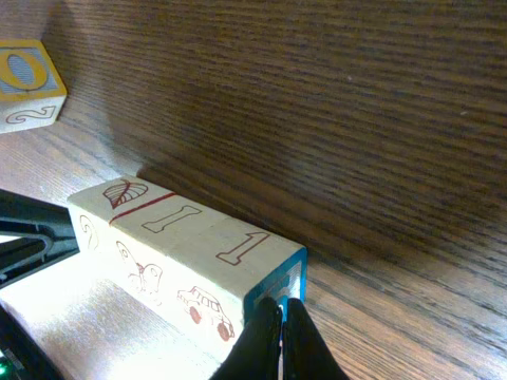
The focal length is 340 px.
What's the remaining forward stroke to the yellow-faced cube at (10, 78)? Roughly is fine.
8 cm.
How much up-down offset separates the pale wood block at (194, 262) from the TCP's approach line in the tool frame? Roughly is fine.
Up by 1 cm.
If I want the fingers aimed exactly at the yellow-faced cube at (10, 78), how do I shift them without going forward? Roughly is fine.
Left by 12 cm / up by 5 cm.
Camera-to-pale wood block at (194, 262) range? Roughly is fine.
10 cm.
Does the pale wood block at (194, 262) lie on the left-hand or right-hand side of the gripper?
Left.
